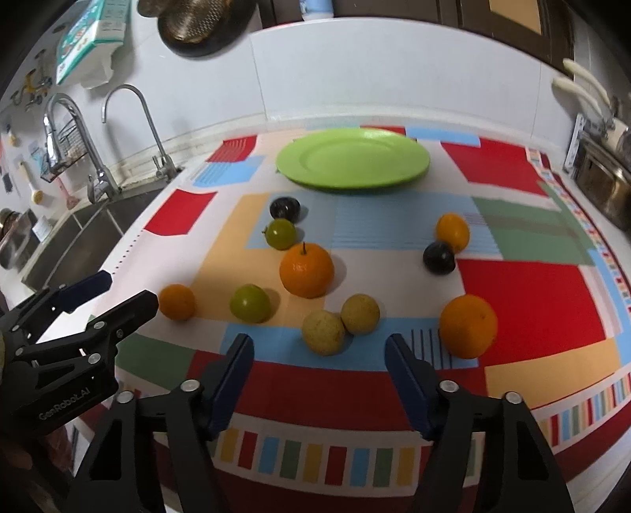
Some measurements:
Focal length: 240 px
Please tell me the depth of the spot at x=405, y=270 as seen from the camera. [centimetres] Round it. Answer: 19 centimetres.
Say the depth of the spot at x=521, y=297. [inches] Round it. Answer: 6 inches.
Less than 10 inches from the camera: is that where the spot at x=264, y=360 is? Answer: Yes.
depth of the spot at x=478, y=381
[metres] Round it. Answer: 0.12 metres.
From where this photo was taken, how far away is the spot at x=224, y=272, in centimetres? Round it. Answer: 21 centimetres.
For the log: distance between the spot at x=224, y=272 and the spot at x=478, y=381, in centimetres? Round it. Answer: 22 centimetres.
